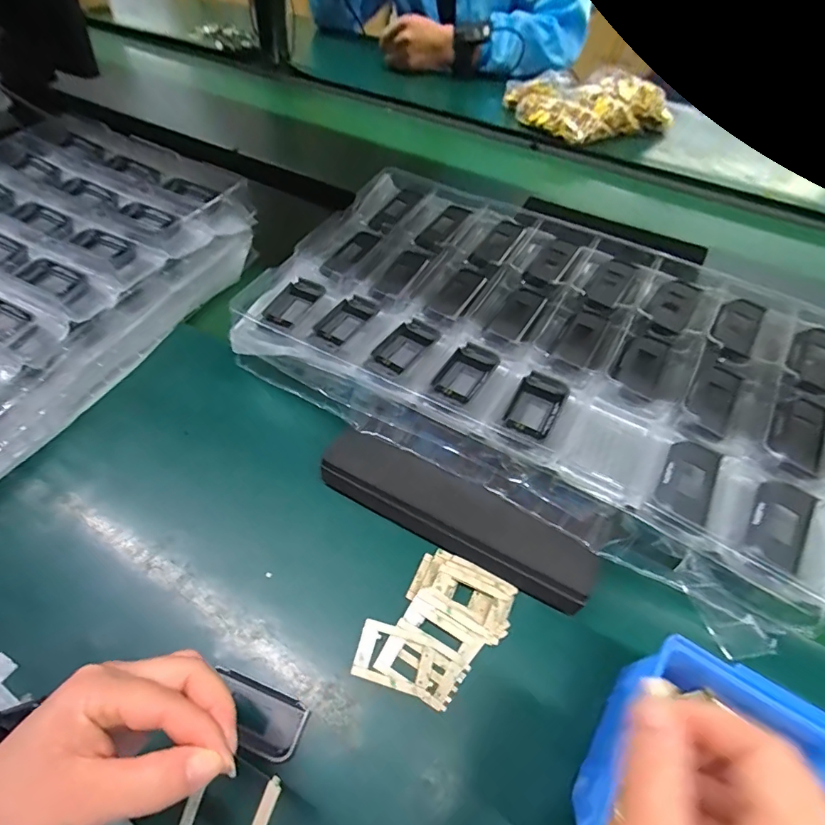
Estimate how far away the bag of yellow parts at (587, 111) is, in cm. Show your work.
Edge pixels: (506, 108), (666, 96)
Actual size ≈ 27.6 cm
Apparent size = √((666 - 506)² + (108 - 96)²) = 160 px
Focal length ≈ 450 px
Depth = focal length · actual size / apparent size = 450 · 27.6 / 160 = 77.6 cm
